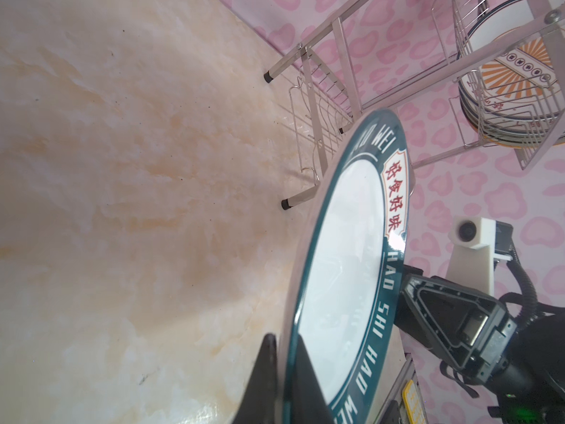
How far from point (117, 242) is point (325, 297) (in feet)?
0.578

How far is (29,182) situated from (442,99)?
89.0cm

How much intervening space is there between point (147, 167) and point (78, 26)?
0.130 meters

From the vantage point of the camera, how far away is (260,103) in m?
0.409

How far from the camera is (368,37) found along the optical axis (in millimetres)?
562

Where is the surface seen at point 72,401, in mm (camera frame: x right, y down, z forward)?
(-140, 118, 159)

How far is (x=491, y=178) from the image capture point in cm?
63.2

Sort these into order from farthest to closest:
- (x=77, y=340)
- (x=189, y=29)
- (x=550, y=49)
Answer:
(x=189, y=29) > (x=550, y=49) > (x=77, y=340)

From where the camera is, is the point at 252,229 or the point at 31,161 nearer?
the point at 31,161

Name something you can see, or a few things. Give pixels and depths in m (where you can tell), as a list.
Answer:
- chrome dish rack [313,110]
- dark-teal lettered plate [347,256]: 0.159 m

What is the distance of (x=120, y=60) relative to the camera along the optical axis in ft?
0.783

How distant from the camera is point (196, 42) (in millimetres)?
325

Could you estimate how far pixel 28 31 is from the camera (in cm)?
18.6

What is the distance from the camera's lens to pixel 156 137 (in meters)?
0.249

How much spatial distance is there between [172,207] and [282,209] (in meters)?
0.181

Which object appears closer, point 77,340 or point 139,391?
point 77,340

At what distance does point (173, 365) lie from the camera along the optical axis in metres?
0.211

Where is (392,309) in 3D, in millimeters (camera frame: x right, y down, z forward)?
(96, 79, 210)
